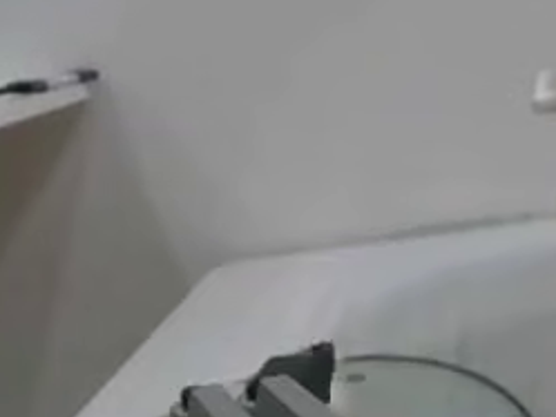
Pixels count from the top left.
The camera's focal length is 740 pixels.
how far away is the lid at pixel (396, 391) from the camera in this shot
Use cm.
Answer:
Maybe 46.3 centimetres.
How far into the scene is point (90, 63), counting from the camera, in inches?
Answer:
31.1 inches, roughly.
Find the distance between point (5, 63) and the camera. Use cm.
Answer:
It's about 81.7 centimetres away.
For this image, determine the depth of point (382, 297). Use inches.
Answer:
The camera is 24.5 inches from point (382, 297).
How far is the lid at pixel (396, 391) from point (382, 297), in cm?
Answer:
Around 16.4 centimetres, point to point.
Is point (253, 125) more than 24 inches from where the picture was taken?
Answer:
Yes
